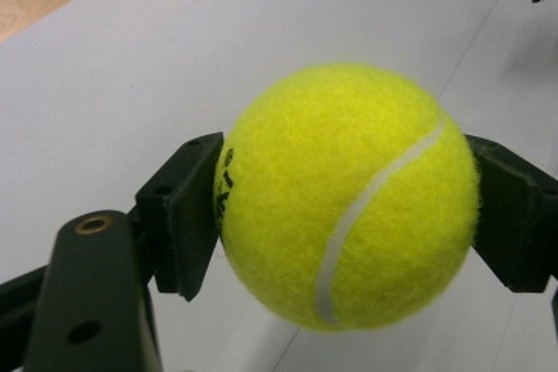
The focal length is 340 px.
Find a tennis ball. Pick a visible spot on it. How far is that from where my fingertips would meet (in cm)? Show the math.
Where the fingertips would meet: pixel (331, 171), depth ≈ 10.8 cm
Tennis ball: pixel (346, 182), depth ≈ 5.4 cm
Forward = object depth - fingertip depth = 5.4 - 10.8 = -5.4 cm
Right of the fingertips ≈ 0.0 cm
Down from the fingertips ≈ 0.4 cm
Straight-line distance = √(forward² + right² + down²) = √((-5.4)² + 0.0² + 0.4²) = 5.4 cm
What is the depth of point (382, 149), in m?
0.055
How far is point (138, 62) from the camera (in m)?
0.248
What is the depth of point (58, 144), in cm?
21.1
